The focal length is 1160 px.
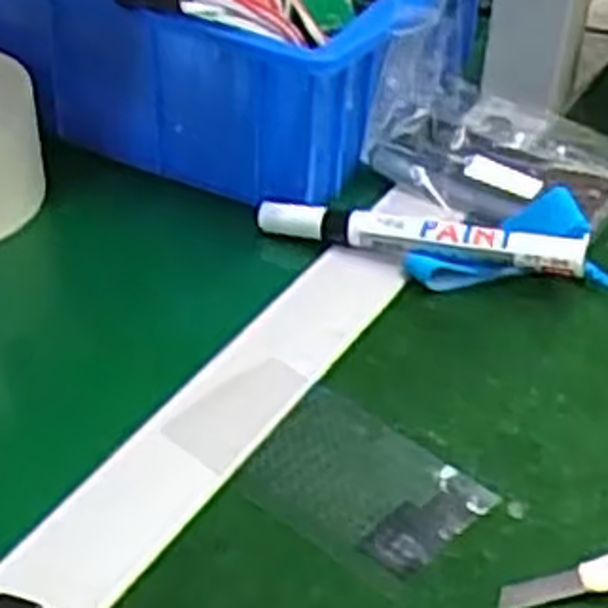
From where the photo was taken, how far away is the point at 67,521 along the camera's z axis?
0.374 meters

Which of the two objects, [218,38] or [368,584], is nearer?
[368,584]

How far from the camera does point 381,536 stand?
378mm

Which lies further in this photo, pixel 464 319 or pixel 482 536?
pixel 464 319

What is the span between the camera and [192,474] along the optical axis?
0.397 m

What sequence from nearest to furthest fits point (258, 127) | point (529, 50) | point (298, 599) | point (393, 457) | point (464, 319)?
point (298, 599) → point (393, 457) → point (464, 319) → point (258, 127) → point (529, 50)

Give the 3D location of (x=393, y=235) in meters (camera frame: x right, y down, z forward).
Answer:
(0.038, -0.028, 0.493)

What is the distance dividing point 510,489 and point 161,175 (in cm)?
24.0

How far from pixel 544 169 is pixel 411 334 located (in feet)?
0.445

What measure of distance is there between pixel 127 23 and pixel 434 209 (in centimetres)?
15.5

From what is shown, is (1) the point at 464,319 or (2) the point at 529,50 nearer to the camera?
(1) the point at 464,319

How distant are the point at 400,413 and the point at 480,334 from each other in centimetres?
5.9

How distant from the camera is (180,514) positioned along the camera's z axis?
0.385 m

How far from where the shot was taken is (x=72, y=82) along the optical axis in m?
0.547

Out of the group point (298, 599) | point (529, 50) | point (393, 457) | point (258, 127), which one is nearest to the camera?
point (298, 599)

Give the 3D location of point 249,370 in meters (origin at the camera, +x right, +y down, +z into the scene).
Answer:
(-0.021, 0.025, 0.444)

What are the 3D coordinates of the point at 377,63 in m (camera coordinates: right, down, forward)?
(0.032, -0.104, 0.515)

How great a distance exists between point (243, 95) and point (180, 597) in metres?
0.234

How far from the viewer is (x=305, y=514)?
1.260 feet

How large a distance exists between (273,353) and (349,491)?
79 millimetres

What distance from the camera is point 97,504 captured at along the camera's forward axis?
1.249 ft

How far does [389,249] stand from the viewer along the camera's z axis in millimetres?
495

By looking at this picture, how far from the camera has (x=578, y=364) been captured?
0.451 m
